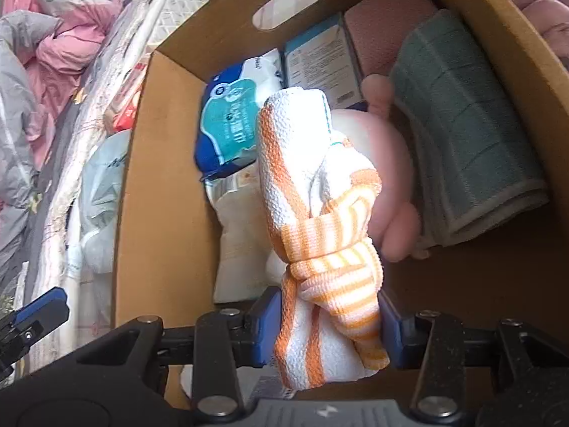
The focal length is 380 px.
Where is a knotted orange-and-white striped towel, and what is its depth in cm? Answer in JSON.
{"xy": [322, 253], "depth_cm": 12.3}
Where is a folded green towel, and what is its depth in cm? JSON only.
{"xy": [463, 142], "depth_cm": 20.2}
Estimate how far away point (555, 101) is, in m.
0.12
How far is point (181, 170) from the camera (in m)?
0.33
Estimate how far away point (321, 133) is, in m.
0.13
